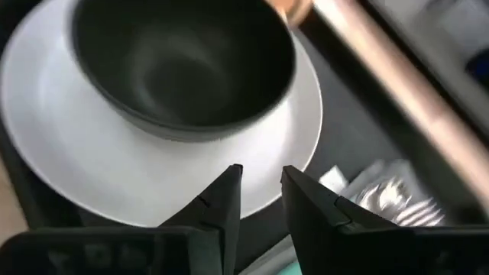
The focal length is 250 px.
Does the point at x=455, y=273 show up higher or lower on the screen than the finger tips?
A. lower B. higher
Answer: A
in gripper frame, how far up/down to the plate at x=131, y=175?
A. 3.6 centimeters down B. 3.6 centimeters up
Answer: A
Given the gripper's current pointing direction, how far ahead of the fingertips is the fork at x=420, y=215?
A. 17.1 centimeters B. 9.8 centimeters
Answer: B
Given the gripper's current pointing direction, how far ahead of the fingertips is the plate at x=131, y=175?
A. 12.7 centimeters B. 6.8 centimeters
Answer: B
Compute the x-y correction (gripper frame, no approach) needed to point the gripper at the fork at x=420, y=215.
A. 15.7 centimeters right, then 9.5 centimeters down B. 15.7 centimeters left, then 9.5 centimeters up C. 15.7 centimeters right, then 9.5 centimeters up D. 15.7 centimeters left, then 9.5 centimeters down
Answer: A
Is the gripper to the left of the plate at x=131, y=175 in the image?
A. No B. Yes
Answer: A
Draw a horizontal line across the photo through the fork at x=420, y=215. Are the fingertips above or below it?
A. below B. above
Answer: B
